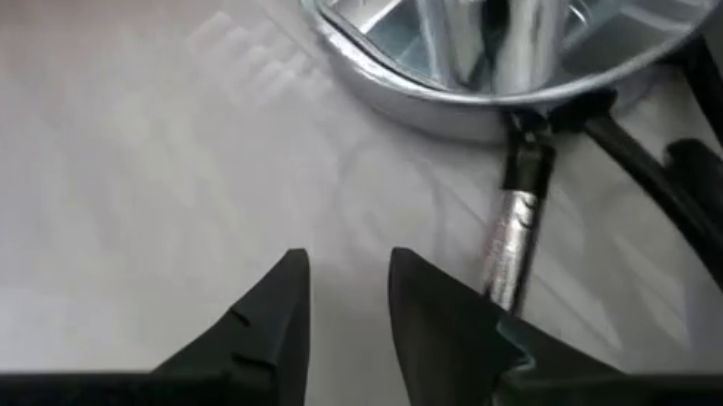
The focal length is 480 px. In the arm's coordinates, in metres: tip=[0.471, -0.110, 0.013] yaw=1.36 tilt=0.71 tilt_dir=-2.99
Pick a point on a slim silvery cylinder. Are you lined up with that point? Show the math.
Slim silvery cylinder: at (513, 243)
Going straight down, the gripper lands at: (366, 278)
Offset right in the image ≈ 0.033 m
Offset up in the image ≈ 0.006 m
Image right, in the arm's axes = (cos(yaw), sin(yaw)) = (cos(1.36), sin(1.36)) = (0.209, 0.978)
Image up, in the arm's axes = (-sin(yaw), cos(yaw)) = (-0.978, 0.209)
Move = offset right * image right + offset up * image up = 0.033 * (0.209, 0.978) + 0.006 * (-0.978, 0.209) = (0.001, 0.034) m
Target = tip + move = (0.471, -0.110) + (0.001, 0.034) = (0.472, -0.076) m
Distance to move = sqrt(0.001^2 + 0.034^2) = 0.034 m
Lined up (within 0.02 m)? 0.034 >= 0.02, so no
